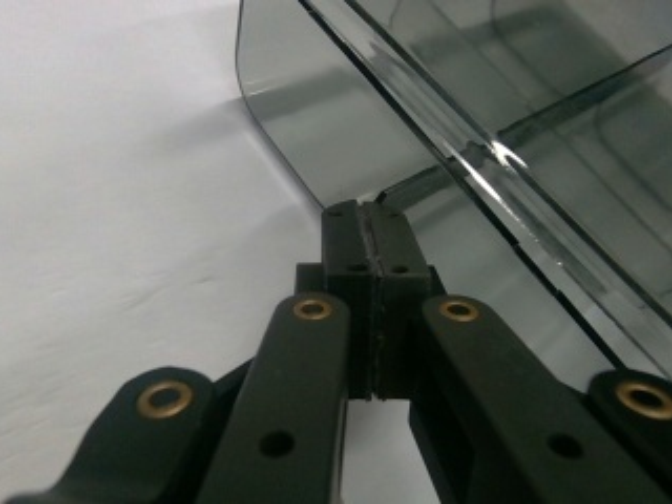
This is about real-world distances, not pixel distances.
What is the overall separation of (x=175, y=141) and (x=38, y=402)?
0.071 meters

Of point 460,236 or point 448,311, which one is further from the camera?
point 460,236

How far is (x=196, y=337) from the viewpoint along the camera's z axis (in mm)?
102

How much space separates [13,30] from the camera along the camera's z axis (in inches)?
4.95

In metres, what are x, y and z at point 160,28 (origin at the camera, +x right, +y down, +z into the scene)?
(-0.055, -0.071, 0.142)

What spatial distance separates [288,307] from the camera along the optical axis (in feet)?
0.254

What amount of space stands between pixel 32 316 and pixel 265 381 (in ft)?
0.211

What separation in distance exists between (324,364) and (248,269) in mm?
54

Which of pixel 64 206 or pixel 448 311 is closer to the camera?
pixel 448 311

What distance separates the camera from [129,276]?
0.342 ft

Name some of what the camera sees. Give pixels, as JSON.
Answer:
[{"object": "box", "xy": [534, 158]}]

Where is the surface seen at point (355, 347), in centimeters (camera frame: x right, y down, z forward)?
(0.4, 1.8, 8.6)

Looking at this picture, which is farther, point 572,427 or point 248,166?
point 248,166

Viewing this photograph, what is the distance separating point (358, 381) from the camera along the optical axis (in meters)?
0.087

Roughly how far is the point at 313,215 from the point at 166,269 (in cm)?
4.1

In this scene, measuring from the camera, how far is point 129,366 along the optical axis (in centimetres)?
9.6

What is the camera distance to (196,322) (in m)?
0.104

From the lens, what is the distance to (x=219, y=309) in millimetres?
107
